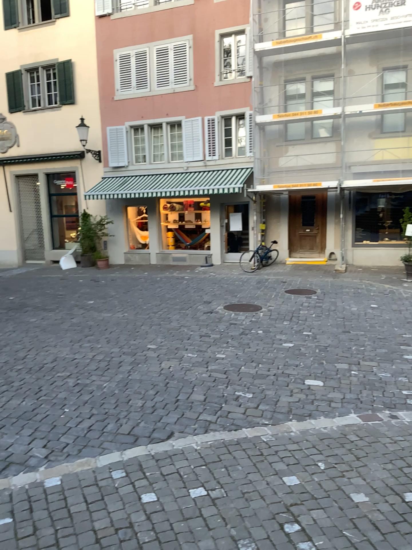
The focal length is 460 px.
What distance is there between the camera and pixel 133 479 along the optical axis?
3299 millimetres

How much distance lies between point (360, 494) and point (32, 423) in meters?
2.83

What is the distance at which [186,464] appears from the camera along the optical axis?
11.5 feet

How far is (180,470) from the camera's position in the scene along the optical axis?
3398 mm

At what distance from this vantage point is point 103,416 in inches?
169

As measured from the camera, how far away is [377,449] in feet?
12.0

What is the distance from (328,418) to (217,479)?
56.2 inches

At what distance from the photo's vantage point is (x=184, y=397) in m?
4.72

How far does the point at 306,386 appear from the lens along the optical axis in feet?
16.3

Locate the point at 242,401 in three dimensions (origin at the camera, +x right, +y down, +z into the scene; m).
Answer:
(0.38, 1.34, 4.62)

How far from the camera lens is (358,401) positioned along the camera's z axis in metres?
4.58

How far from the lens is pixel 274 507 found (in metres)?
2.93

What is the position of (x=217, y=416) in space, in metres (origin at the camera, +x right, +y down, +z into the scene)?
(0.11, 1.39, 4.30)

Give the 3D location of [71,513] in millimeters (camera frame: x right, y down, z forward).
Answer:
(-858, 1560, 2928)
